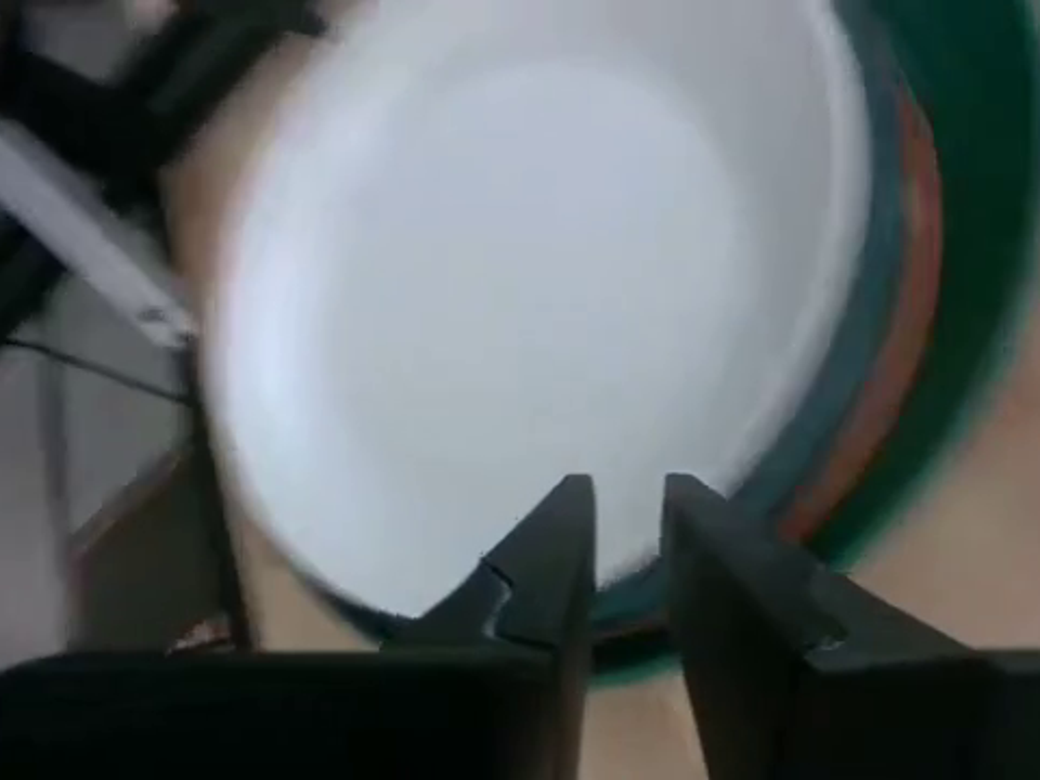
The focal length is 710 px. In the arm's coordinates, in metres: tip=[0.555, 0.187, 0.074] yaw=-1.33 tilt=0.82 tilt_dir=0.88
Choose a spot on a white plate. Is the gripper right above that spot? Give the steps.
White plate: at (551, 215)
Where the gripper would land: (724, 519)
Gap right in the picture ≈ -0.039 m
Gap up in the picture ≈ 0.072 m
Picture right, in the arm's axes = (cos(yaw), sin(yaw)) = (cos(-1.33), sin(-1.33)) = (0.238, -0.971)
Picture up, in the arm's axes = (-sin(yaw), cos(yaw)) = (0.971, 0.238)
Move = gap right × picture right + gap up × picture up = -0.039 × (0.238, -0.971) + 0.072 × (0.971, 0.238) = (0.061, 0.055) m
New position = tip + move = (0.555, 0.187) + (0.061, 0.055) = (0.616, 0.242) m
Length of the move = √(0.061² + 0.055²) = 0.082 m
Lined up (within 0.02 m)? 0.082 ≥ 0.02, so no
